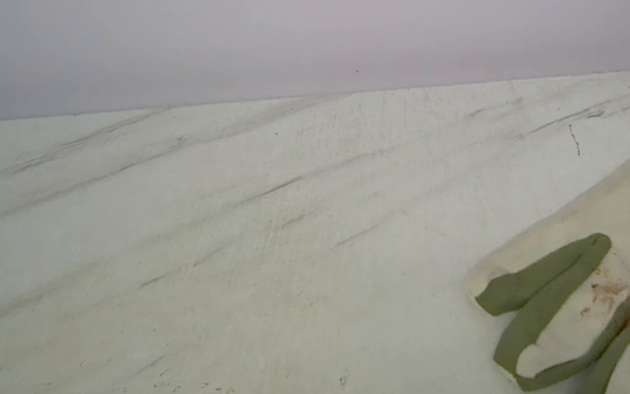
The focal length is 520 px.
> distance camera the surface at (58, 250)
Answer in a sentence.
The distance from the camera to the surface at (58, 250) is 35.0 cm.
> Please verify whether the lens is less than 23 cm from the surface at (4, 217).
No
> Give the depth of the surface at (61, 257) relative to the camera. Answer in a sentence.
The distance from the camera to the surface at (61, 257) comes out to 34.5 cm.
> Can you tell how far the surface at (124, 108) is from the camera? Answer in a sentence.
The distance from the camera to the surface at (124, 108) comes out to 50.9 cm.
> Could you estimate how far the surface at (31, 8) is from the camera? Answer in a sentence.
The camera sees the surface at (31, 8) at a depth of 46.7 cm.
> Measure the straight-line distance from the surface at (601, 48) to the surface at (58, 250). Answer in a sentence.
Between the surface at (601, 48) and the surface at (58, 250), the distance is 43.2 cm.
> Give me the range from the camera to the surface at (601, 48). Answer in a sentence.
Seen from the camera, the surface at (601, 48) lies at a depth of 41.4 cm.
